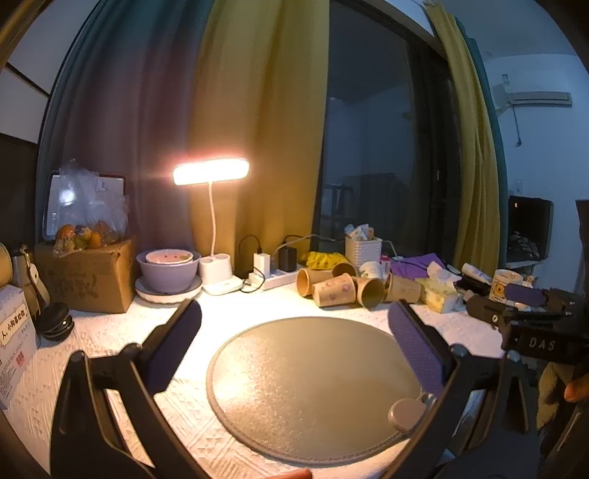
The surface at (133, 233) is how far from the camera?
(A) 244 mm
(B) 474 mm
(B) 474 mm
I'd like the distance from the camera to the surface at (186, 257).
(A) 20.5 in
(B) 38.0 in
(A) 20.5 in
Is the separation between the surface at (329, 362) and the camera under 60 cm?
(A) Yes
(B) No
(A) Yes
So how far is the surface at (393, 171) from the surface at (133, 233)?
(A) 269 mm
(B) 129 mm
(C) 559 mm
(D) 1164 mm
(D) 1164 mm
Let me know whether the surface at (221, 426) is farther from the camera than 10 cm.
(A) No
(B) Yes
(B) Yes
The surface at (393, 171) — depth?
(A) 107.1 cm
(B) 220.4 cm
(A) 107.1 cm
